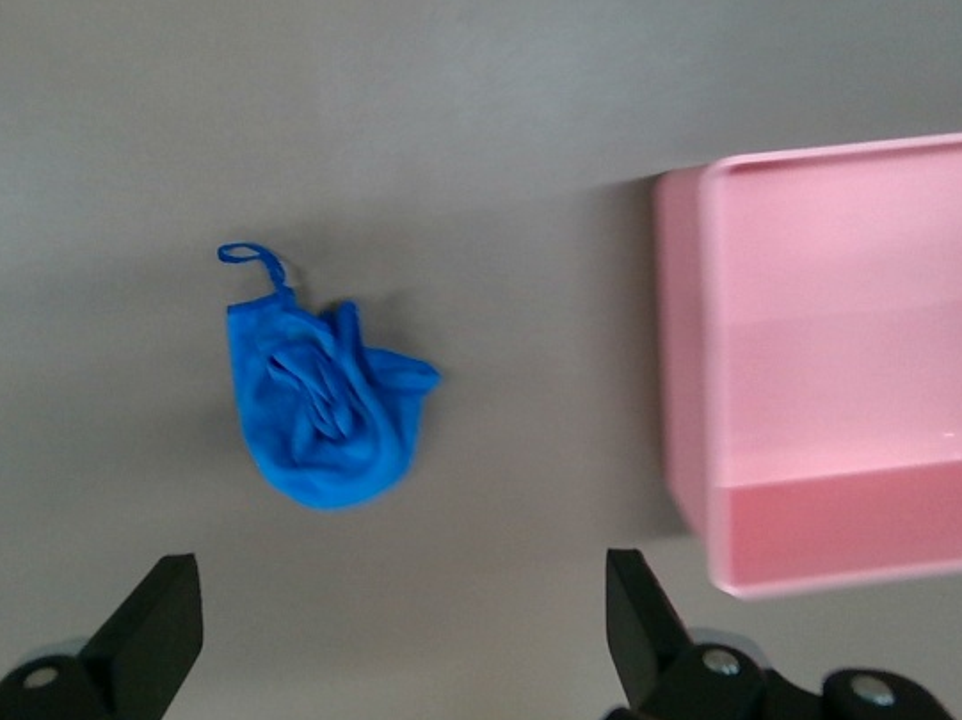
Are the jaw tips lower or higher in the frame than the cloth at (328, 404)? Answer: In the frame, the jaw tips appear lower than the cloth at (328, 404).
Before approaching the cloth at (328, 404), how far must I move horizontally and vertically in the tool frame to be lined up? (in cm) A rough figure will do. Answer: It's 6 centimeters left and 2 centimeters down.
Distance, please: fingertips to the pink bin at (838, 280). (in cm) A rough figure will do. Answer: About 39 centimeters from the pink bin.
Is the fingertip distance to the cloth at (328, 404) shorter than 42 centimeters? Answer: yes
